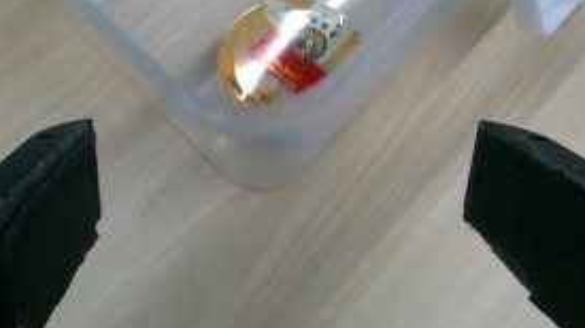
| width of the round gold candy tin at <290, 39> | 6.6 cm. |
